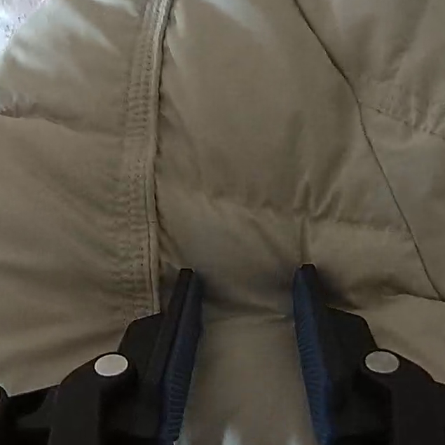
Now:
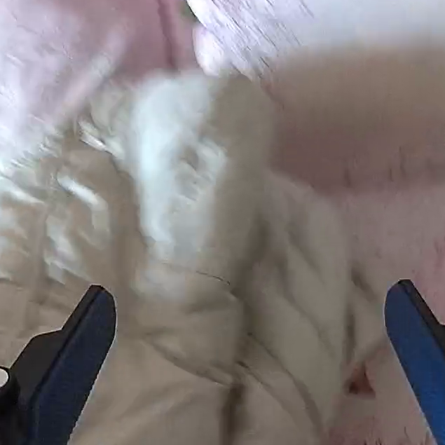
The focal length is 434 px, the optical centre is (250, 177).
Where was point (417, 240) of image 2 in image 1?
hidden
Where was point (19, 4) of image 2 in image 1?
out of view
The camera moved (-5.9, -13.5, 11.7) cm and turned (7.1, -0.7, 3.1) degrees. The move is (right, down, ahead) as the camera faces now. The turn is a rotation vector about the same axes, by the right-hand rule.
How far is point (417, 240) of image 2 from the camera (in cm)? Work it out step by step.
Match in image 1: hidden, so can't triangulate
Depth by eye ≈ 29.1 cm
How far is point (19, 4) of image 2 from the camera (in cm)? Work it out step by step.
Match in image 1: out of view, so can't triangulate
Depth by eye ≈ 37.7 cm
